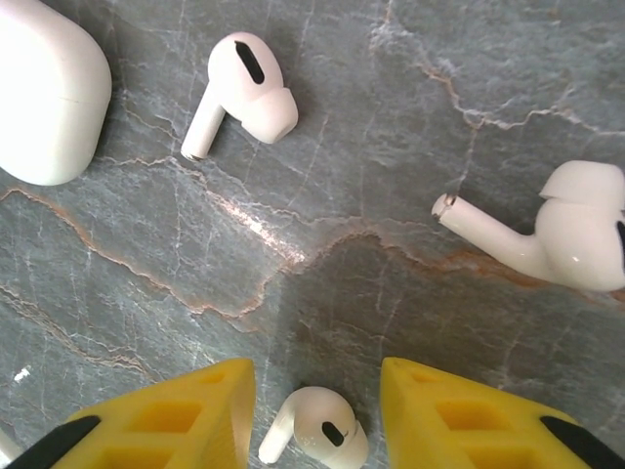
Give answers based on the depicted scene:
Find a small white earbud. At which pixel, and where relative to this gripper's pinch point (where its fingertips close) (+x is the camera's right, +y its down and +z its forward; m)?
[317,441], offset (0.000, 0.014, -0.004)

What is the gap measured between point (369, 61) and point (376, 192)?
28mm

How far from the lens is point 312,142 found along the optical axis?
8.7 centimetres

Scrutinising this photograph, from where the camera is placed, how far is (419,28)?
7.5cm

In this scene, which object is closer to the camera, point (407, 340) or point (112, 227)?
point (407, 340)

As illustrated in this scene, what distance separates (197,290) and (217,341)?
0.051ft

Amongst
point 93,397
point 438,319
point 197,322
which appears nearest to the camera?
point 438,319

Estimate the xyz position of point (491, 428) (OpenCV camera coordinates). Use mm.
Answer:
(31, 35, 68)

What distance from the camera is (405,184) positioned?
8.2 cm

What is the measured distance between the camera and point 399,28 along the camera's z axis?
0.251 feet

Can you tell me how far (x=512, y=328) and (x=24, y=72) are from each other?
5.02 inches

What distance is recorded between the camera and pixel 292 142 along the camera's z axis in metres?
0.089

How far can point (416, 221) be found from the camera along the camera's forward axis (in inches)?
3.25

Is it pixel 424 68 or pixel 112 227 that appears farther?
pixel 112 227

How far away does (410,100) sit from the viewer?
7.8cm

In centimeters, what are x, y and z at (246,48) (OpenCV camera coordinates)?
(-1.4, -3.7, 7.7)

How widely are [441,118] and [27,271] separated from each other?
0.144 m

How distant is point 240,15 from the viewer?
8.8 cm
